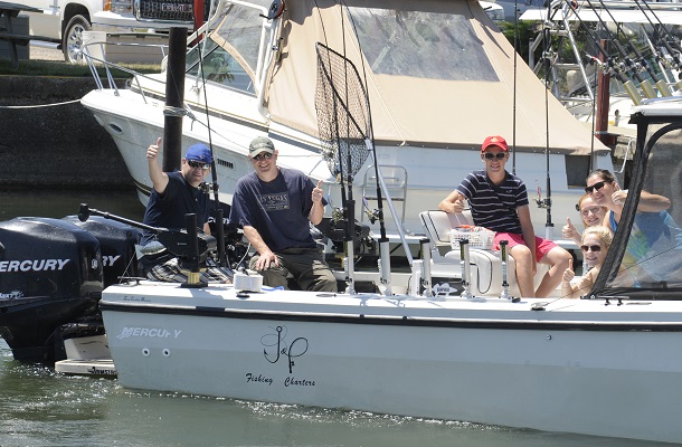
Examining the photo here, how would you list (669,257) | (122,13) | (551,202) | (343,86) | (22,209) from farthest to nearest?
(122,13)
(22,209)
(551,202)
(343,86)
(669,257)

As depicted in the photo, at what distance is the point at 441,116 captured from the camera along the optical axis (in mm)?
23078

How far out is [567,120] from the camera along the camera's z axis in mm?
24047

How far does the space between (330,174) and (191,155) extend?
5389 mm

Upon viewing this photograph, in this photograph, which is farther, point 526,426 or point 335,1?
point 335,1

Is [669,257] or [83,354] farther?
[83,354]

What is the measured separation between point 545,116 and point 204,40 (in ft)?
13.7

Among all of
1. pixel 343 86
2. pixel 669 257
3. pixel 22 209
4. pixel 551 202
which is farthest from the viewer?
pixel 22 209

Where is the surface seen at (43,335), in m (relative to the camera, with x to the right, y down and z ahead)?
(-1.81, 0.68, 16.95)

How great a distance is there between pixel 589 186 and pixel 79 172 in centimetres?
1977

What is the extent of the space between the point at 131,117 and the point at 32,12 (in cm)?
1461

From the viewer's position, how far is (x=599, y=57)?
102 ft

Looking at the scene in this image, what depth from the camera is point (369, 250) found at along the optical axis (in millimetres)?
18672

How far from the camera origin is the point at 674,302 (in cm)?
1330

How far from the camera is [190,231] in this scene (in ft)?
49.9

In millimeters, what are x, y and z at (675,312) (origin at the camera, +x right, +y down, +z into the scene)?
(1571, 417, 13070)

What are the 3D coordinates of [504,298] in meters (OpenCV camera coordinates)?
(0.82, 0.38, 13.96)

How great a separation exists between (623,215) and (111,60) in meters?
23.1

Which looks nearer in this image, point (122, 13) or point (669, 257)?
point (669, 257)

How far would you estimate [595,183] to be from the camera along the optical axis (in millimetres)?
15445

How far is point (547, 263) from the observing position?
15734mm

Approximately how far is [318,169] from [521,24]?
60.9 ft

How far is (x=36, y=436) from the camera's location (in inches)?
562
